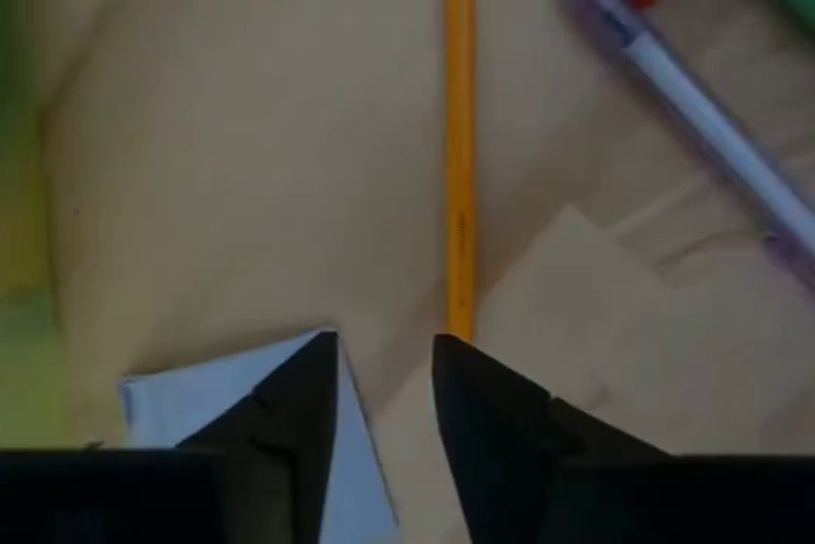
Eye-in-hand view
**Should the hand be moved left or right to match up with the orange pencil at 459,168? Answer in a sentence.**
With respect to the fingers, the orange pencil at 459,168 is located on the right.

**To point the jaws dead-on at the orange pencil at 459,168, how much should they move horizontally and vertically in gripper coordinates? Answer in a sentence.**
The alignment correction needed for the orange pencil at 459,168 in the gripper's own frame is 2.2 cm right and 3.7 cm up.

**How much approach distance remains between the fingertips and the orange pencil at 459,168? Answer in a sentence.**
The along-axis distance from the fingertips to the orange pencil at 459,168 works out to 4.6 cm.

